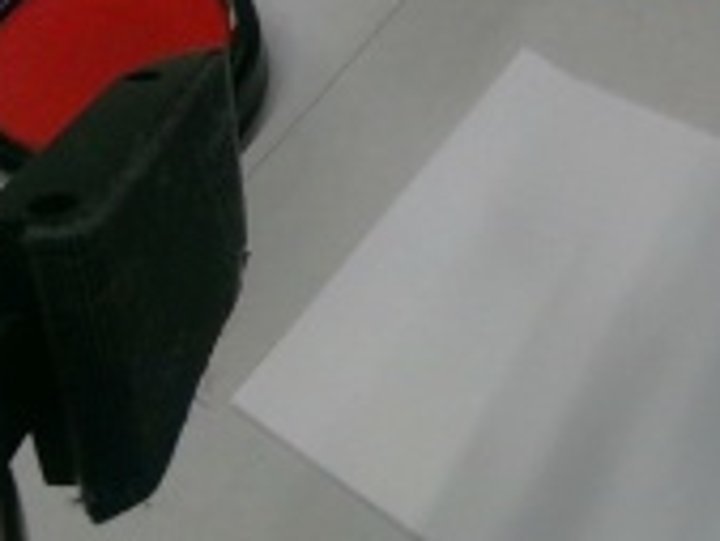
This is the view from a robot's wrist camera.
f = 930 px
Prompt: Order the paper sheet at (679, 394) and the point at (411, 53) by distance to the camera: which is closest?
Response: paper sheet at (679, 394)

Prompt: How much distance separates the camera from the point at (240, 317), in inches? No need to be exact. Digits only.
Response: 7

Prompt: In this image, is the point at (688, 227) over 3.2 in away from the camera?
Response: Yes.

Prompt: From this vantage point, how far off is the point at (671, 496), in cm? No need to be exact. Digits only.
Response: 16

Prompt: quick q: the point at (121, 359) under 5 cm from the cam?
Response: No.

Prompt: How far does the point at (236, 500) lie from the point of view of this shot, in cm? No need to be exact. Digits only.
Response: 17

